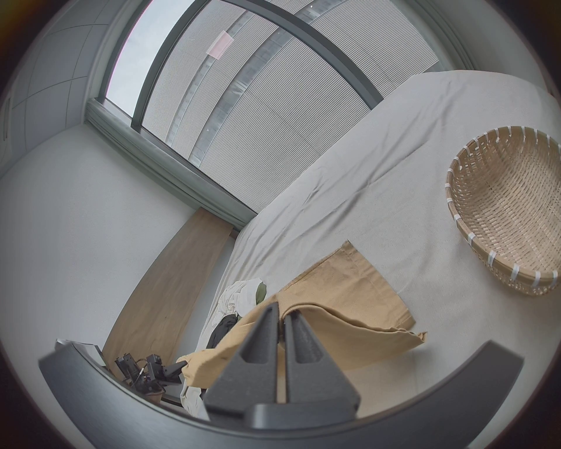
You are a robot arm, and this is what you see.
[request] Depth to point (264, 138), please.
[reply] about 109.0 cm
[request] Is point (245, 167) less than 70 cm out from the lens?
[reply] nope
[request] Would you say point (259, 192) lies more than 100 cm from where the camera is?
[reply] yep
